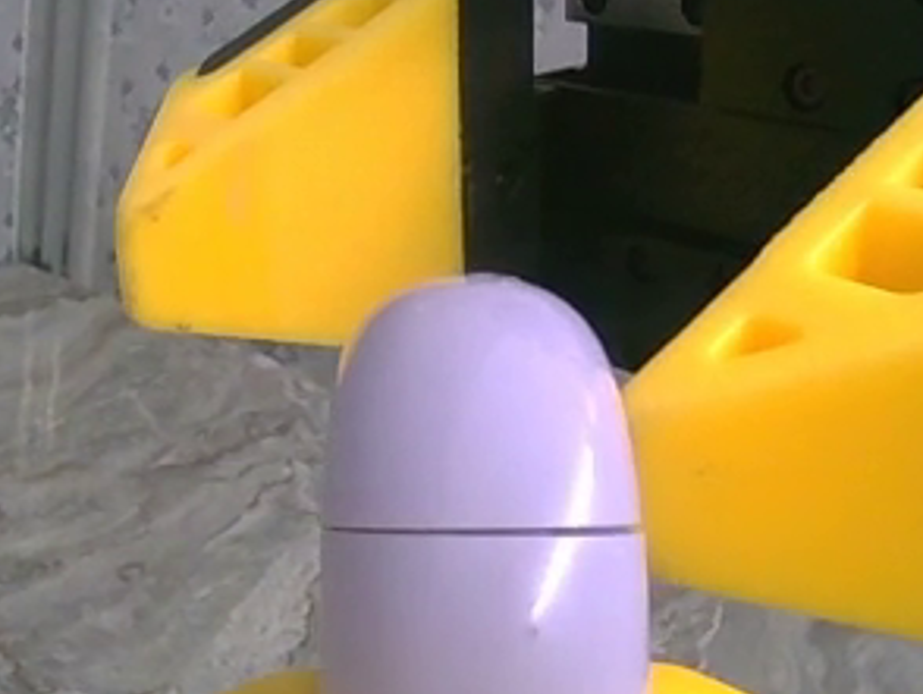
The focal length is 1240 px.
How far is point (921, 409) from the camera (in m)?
0.091
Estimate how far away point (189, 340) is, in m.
0.810
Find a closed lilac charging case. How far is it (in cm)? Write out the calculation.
Location: (488, 632)
Endpoints: (318, 639), (648, 639)
Size in pixels = 648 − 318 = 330 px
Physical size ≈ 2.0 cm
Depth = focal length × physical size ÷ size in pixels = 1240 × 2.0 ÷ 330 = 7.5 cm
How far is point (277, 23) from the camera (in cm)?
17.8
